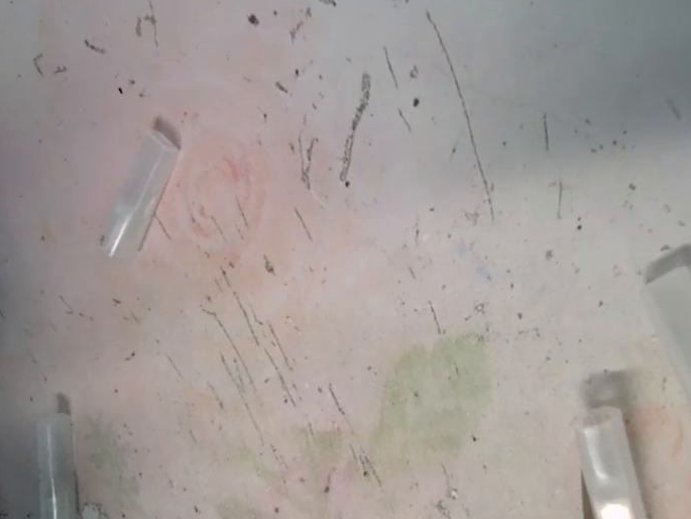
Distance of the point at (360, 333) relative to the point at (103, 230)?
A. 1.0 inches
B. 9.1 inches
C. 4.3 inches
D. 2.1 inches
C.
I'd like to know the distance between the point at (498, 368) and the point at (587, 128).
A. 1.7 inches
B. 2.4 inches
B.
Range to the point at (103, 230)?
A. 10.2 inches
B. 2.6 inches
C. 1.3 inches
D. 5.2 inches
A.
Estimate the depth separation of the point at (188, 483) relative to the point at (498, 368).
A. 1.4 inches
B. 0.7 inches
C. 2.9 inches
D. 0.4 inches
C.
Quick one: depth of the point at (360, 333)?
A. 15.1 inches
B. 28.8 inches
C. 4.1 inches
D. 7.9 inches
D.
From this vantage point, how far off is the point at (607, 272)?
A. 6.2 inches
B. 4.2 inches
C. 2.8 inches
A.
How far back from the lens is the point at (587, 128)?
A. 3.1 inches
B. 1.5 inches
C. 6.2 inches
D. 0.7 inches
C.
